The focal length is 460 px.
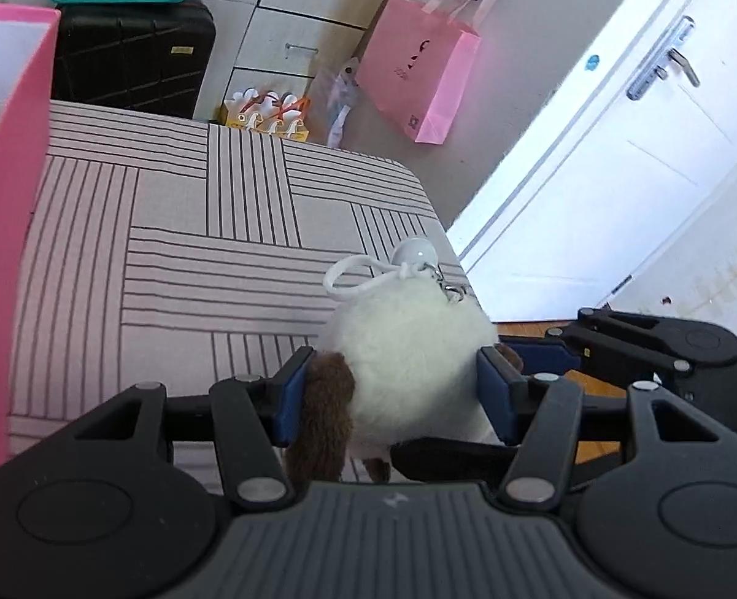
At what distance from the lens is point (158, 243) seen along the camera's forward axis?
27.7cm

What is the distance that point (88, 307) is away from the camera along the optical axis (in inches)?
8.97

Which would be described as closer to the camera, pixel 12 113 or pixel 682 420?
pixel 682 420

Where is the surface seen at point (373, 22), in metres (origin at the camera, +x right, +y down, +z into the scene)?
(0.006, -0.764, 1.107)

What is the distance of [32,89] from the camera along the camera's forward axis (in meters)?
0.18

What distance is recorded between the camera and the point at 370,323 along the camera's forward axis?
0.15 metres

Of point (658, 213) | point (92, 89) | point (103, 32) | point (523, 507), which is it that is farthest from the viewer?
point (658, 213)

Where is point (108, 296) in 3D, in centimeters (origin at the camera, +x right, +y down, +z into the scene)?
(-15.2, 0.2, 23.8)

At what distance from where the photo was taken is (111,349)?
222 mm

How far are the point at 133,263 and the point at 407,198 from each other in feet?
0.89

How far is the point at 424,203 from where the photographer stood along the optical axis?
1.485 feet

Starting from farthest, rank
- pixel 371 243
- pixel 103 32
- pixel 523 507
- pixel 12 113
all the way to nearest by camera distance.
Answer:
1. pixel 103 32
2. pixel 371 243
3. pixel 12 113
4. pixel 523 507

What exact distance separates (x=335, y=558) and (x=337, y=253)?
0.31 meters

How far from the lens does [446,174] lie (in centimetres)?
93.9

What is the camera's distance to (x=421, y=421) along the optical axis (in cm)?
14.9

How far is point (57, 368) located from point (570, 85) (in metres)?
0.82

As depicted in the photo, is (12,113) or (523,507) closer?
(523,507)

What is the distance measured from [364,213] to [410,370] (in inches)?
10.52

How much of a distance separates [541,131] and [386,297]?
754 mm

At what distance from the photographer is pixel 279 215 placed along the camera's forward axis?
0.34 m

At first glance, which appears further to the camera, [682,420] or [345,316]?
[345,316]

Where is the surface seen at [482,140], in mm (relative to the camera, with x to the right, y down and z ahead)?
(224, -313, 848)

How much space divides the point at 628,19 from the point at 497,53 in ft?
0.93
